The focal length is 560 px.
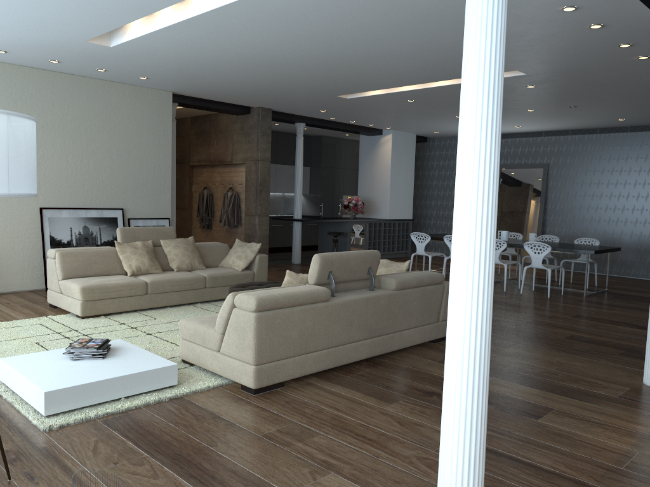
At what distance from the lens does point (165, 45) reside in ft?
20.1

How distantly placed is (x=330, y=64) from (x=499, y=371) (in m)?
4.07

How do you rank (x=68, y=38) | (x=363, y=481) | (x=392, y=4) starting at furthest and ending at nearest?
1. (x=68, y=38)
2. (x=392, y=4)
3. (x=363, y=481)

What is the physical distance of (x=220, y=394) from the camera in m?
3.95

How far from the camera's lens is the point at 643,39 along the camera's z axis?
5367 mm

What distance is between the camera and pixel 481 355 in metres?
2.24

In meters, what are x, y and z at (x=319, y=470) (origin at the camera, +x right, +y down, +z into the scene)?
(-0.03, 1.17, 2.89)

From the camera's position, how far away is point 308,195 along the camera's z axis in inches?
590

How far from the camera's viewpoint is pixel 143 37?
231 inches

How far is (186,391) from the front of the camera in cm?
392

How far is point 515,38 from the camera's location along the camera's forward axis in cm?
548

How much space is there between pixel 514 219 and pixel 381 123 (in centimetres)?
377

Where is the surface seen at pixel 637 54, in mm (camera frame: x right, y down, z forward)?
(3281, -1982, 5908)

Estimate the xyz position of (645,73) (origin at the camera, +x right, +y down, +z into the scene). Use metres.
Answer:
(3.84, -2.03, 6.74)

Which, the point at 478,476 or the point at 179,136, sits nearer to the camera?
the point at 478,476

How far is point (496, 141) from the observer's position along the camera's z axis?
2188 millimetres

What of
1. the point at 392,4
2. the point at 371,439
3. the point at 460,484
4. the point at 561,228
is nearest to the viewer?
the point at 460,484

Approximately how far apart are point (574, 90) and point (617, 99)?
1.00 meters

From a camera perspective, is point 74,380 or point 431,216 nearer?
point 74,380

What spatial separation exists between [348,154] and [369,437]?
12483 millimetres

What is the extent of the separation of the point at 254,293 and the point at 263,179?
21.5 feet

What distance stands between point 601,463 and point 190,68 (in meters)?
6.29

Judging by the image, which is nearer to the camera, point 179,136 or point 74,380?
point 74,380
